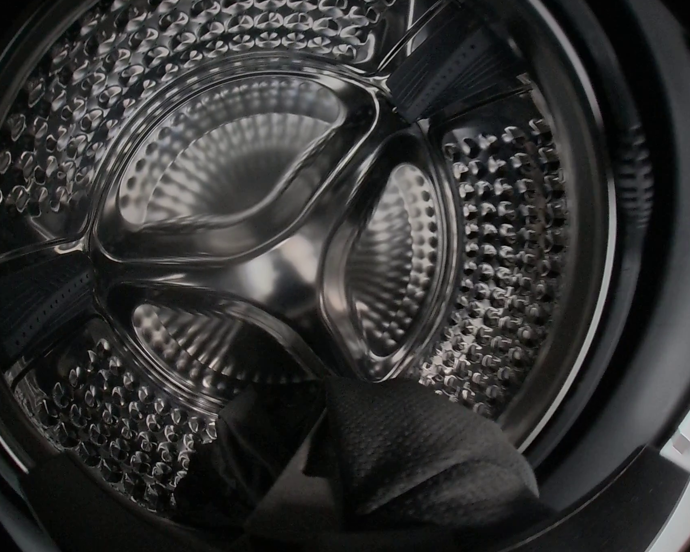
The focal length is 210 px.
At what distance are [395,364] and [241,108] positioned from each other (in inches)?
16.40

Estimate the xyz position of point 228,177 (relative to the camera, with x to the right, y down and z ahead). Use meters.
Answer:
(-0.122, -0.104, 0.194)

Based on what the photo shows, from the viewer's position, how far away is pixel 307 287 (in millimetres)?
216

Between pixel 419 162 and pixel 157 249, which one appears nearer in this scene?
pixel 157 249

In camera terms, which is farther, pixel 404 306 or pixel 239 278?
pixel 404 306

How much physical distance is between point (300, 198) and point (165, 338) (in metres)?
0.234

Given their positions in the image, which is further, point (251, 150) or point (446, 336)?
point (446, 336)

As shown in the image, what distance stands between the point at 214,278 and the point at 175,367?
0.127 metres

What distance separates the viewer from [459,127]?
0.196 m

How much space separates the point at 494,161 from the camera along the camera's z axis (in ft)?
0.612

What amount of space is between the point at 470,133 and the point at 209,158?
11.48 inches

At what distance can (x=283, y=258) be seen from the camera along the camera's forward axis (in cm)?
21.4

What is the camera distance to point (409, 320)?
0.321 m

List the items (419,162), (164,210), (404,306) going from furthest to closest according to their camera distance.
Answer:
(404,306) > (419,162) > (164,210)

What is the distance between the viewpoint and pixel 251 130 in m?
0.195

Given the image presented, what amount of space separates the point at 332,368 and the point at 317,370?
0.069 ft

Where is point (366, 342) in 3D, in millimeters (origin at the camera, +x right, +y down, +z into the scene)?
(30, 96, 296)

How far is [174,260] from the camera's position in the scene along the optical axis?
194mm

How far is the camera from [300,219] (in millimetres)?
212

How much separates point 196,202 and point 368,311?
249 mm

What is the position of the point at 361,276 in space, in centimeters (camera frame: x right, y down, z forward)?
(2.1, 0.1, 27.0)

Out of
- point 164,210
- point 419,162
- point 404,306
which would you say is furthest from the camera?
point 404,306

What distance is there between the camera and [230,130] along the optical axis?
194 mm
